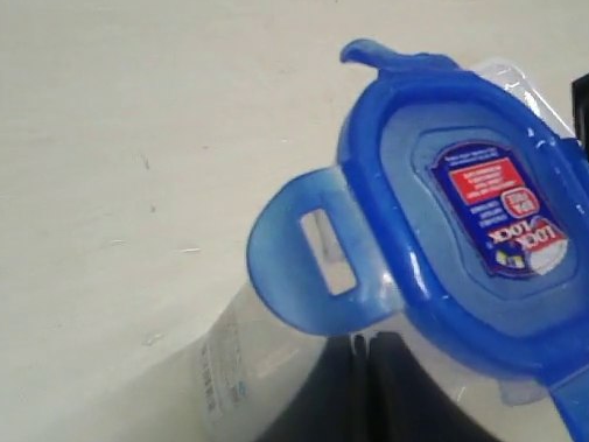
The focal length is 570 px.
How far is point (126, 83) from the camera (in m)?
0.315
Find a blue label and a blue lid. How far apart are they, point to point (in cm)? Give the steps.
Blue label: at (518, 237), depth ≈ 14.7 cm
Blue lid: at (478, 227), depth ≈ 14.3 cm
Difference in the image plane ≈ 1.1 cm
Depth difference = 14.7 - 14.3 = 0.4 cm
Total distance = sqrt(difference in the image plane^2 + depth difference^2) = sqrt(1.1^2 + 0.4^2) = 1.2 cm
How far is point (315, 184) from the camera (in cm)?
12.9
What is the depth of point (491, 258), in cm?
14.0
